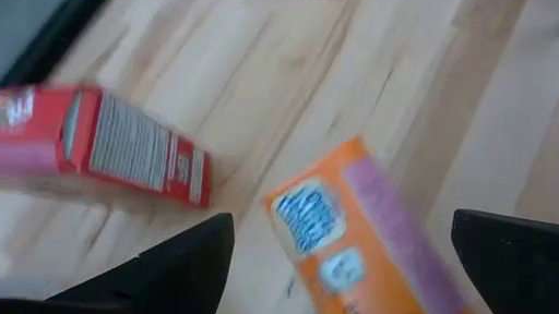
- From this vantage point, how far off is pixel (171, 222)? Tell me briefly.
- Approximately 29.3 centimetres.
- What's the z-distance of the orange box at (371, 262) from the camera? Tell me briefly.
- Roughly 10.2 centimetres.
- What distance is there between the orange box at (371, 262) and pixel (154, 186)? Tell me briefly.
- Looks like 13.8 centimetres.
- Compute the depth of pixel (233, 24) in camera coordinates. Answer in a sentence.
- I'd say 31.2 centimetres.
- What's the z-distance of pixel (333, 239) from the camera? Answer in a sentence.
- Its depth is about 10.7 centimetres.
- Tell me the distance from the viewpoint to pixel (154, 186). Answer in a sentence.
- It's about 20.0 centimetres away.
